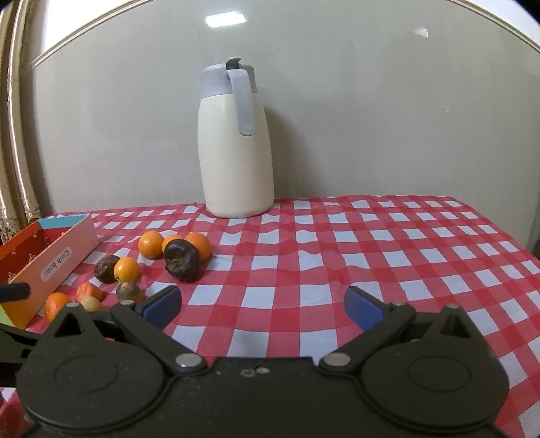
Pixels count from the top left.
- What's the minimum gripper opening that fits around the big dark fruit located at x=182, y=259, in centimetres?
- 5.1 cm
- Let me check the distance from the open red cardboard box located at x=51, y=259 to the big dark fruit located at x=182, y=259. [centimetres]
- 19.8 cm
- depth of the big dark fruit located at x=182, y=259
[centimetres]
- 26.8 cm
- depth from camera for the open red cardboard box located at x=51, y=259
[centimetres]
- 24.7 cm
